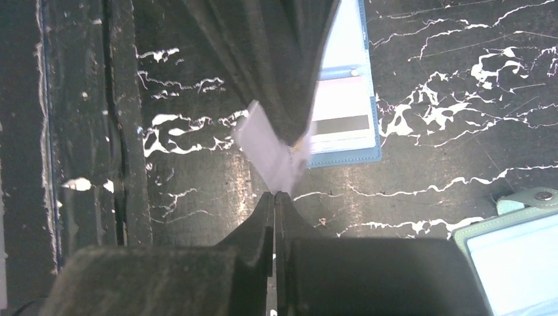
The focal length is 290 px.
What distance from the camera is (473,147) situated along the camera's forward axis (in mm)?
245

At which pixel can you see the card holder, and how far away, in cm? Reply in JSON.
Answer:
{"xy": [348, 158], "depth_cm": 25.1}

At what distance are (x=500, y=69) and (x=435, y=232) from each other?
0.503 ft

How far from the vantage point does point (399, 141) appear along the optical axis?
0.25m

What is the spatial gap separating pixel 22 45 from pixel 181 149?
0.682ft

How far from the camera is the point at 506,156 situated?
0.793ft

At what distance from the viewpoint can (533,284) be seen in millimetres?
229

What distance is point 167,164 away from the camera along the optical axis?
0.27 meters

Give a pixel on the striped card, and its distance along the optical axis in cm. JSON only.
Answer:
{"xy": [338, 122], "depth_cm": 24.7}

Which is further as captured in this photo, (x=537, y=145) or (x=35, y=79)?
(x=35, y=79)

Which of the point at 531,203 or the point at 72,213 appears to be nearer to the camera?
the point at 531,203

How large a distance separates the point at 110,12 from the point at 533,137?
41.7cm

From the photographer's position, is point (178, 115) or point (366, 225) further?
point (178, 115)

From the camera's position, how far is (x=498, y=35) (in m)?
0.25

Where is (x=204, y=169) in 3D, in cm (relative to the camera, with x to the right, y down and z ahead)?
(-7.1, 0.8, 26.9)

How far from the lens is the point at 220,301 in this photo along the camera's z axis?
0.101ft

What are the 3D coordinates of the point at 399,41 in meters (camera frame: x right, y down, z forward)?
(0.109, -0.108, 0.256)

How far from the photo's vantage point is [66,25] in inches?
11.57

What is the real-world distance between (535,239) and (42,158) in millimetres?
457
